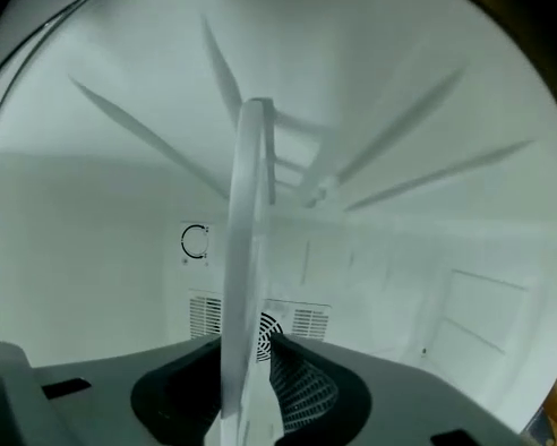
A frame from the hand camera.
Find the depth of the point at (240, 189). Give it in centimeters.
6.6 cm
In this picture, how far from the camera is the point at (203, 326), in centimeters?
19.2 cm
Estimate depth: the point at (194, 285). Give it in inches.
7.7 in
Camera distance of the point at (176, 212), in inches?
7.8 in
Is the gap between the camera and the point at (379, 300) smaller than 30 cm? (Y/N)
Y
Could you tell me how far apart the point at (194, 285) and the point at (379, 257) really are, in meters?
0.247 m
